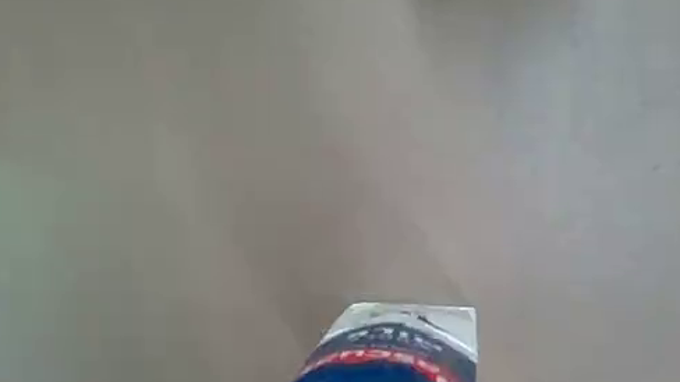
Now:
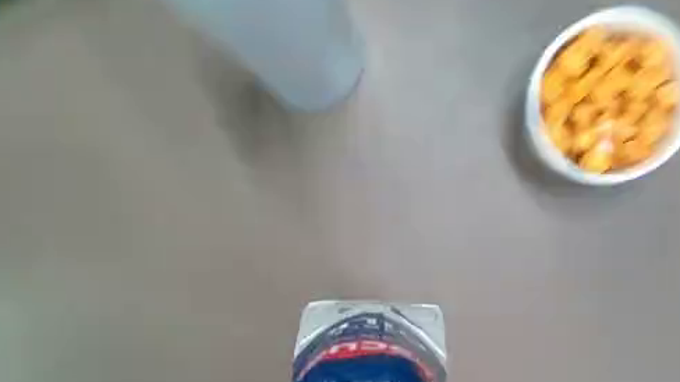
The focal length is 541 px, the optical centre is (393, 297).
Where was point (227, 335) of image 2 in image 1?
[338, 261]
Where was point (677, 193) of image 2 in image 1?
out of view
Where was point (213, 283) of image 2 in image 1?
[334, 181]
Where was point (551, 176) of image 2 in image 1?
out of view
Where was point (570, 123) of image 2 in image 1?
out of view
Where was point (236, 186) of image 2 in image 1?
[399, 40]
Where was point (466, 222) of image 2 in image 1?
out of view
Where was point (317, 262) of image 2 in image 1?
[495, 177]
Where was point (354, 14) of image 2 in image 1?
out of view
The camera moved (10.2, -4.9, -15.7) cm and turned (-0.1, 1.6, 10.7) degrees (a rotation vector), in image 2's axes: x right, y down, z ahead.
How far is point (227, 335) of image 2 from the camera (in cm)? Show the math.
In image 1: (338, 261)
Lens distortion: small
Without the rotation = (338, 261) rotated by (0.1, -1.6, -10.7) degrees = (317, 272)
Parallax in x = 317 - 227 = 90 px
Pixels from centre = 317 - 393 = -76 px
Depth = (focal length * move right - pixels from centre * move ahead) / parallax = (541 * 10.2 - (-76) * (-15.7)) / 90 = (5518.2 - 1193.2) / 90 = 4325 / 90 = 48.1 cm
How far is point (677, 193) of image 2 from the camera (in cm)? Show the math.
In image 1: out of view, so can't triangulate
Depth ≈ 44.8 cm
